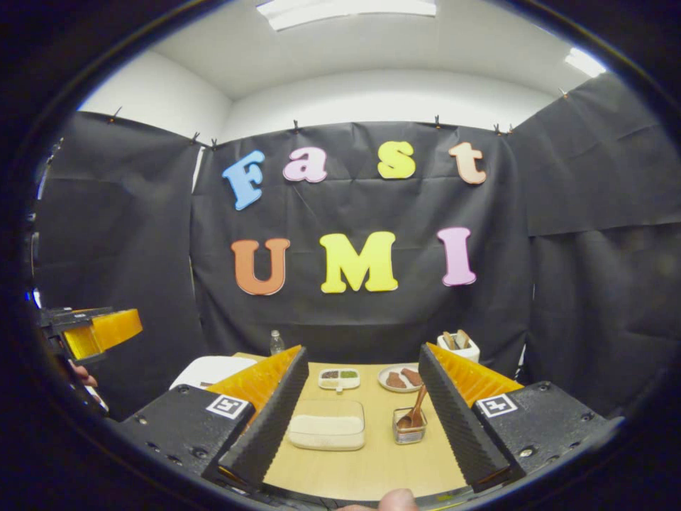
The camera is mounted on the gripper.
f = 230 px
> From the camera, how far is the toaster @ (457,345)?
70.8 cm
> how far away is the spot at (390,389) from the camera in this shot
65.8 cm
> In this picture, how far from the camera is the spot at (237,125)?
149.9 cm
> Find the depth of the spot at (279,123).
139.1 cm
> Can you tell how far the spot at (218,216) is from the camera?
114.3 cm
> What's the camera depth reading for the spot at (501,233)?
97.3 cm
